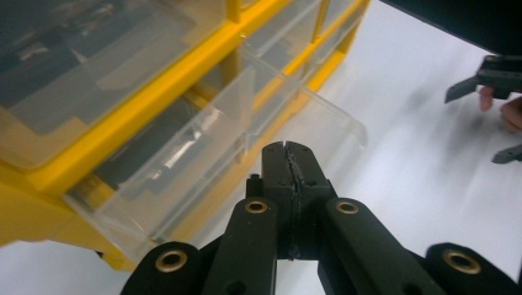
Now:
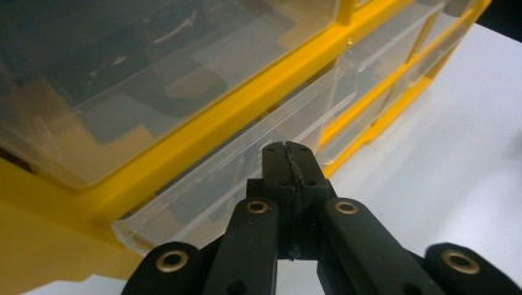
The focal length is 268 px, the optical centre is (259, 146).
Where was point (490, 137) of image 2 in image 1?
[392, 98]
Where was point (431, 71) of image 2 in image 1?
[341, 47]
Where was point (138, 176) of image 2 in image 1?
[77, 157]
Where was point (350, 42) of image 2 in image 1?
[243, 35]
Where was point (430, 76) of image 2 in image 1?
[342, 51]
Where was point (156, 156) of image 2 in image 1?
[90, 140]
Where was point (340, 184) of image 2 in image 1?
hidden
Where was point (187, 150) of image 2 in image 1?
[115, 133]
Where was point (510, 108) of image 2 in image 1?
[407, 74]
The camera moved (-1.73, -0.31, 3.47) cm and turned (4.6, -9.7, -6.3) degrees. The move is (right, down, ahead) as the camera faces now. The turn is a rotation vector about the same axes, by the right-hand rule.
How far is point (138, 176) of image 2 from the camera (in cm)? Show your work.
Same point in image 1: (77, 157)
Lens distortion: small
Without the rotation = (77, 157) rotated by (-4.6, 9.7, 6.3) degrees = (135, 161)
Shift in y = 161 − 176 = -15 px
Pixels from centre = 161 − 146 = 15 px
Depth = (focal length × move down − pixels from centre × move ahead) / shift = (268 × (-0.31) − 15 × 3.47) / (-15) = (-83.08 − 52.05) / (-15) = -135.13 / (-15) = 9.0 cm
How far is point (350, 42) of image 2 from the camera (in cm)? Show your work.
Same point in image 1: (243, 35)
Lens distortion: small
Without the rotation = (243, 35) rotated by (-4.6, 9.7, 6.3) degrees = (299, 60)
Shift in x = 299 − 350 = -51 px
Pixels from centre = 299 − 259 = 40 px
Depth = (focal length × move right − pixels from centre × move ahead) / shift = (268 × (-1.73) − 40 × 3.47) / (-51) = (-463.64 − 138.8) / (-51) = -602.44 / (-51) = 11.8 cm
